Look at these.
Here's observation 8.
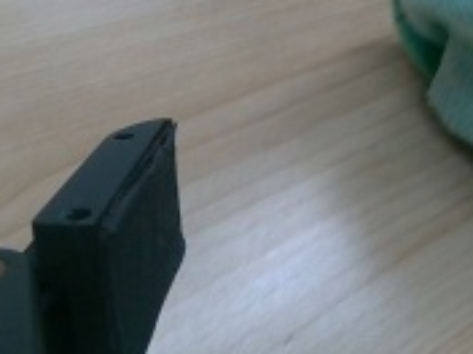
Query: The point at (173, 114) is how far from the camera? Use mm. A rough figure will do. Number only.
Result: 190
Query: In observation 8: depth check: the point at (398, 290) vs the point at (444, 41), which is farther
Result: point at (444, 41)
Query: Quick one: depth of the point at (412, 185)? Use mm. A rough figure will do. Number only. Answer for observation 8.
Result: 182
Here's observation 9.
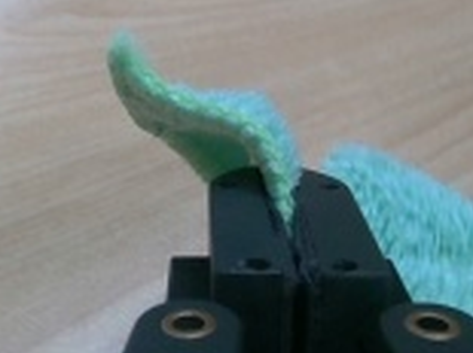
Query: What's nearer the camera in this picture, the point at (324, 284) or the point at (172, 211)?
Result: point at (324, 284)
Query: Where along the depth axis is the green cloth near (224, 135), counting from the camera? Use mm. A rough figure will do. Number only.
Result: 112
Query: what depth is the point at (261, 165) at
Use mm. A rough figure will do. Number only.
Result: 113
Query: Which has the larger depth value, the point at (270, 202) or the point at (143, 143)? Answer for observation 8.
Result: point at (270, 202)
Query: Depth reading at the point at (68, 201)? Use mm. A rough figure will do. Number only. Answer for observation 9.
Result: 185
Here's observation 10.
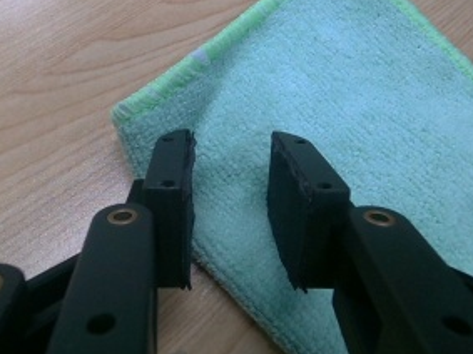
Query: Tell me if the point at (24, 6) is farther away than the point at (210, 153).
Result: yes
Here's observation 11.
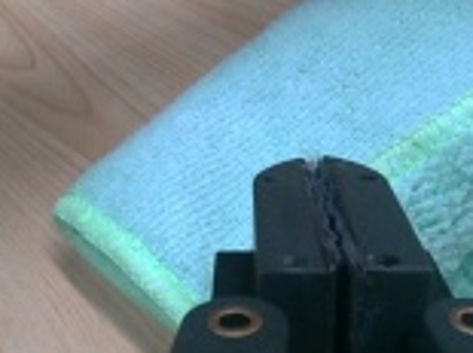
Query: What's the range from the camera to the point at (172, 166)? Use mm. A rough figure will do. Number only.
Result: 171
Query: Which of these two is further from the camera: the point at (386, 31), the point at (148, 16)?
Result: point at (148, 16)
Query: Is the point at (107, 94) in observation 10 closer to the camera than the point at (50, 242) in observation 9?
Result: yes
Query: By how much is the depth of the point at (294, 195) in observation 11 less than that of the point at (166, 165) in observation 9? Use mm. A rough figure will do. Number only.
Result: 104
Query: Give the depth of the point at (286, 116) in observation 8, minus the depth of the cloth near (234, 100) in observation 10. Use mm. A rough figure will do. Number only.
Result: 78
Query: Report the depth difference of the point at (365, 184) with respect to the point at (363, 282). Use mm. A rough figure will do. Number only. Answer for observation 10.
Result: 43
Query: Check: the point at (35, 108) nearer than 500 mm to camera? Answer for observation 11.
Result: yes
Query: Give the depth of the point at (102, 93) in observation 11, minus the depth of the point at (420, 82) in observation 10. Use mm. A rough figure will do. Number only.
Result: 81
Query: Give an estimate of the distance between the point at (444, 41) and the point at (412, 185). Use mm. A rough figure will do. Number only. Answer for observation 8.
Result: 51
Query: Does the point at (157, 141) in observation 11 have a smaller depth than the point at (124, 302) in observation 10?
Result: no
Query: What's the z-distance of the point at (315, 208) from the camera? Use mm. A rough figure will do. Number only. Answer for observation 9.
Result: 101
